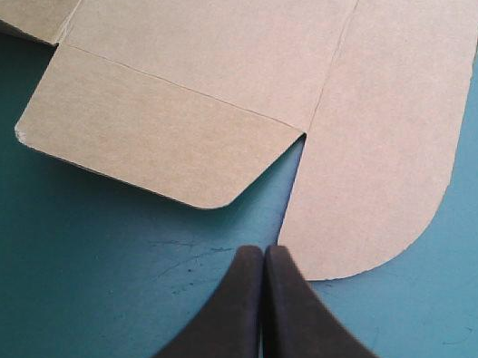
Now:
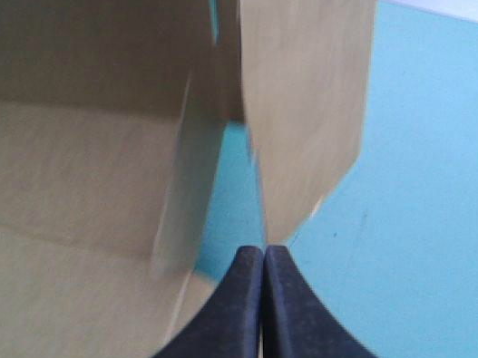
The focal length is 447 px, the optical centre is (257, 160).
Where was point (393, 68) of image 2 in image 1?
out of view
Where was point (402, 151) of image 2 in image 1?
out of view
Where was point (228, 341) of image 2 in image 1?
on the gripper
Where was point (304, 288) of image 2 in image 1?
on the gripper
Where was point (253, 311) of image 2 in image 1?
on the gripper
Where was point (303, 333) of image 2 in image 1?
on the gripper
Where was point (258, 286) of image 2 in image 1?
on the gripper
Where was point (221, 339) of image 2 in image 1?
on the gripper
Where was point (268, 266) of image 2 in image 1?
on the gripper
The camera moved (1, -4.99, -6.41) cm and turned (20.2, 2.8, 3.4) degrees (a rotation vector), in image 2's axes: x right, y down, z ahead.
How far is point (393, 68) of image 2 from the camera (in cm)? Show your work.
Match in image 1: out of view, so can't triangulate
Depth by eye ≈ 55.8 cm
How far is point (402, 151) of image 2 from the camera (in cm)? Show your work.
Match in image 1: out of view, so can't triangulate
Depth by eye ≈ 48.1 cm
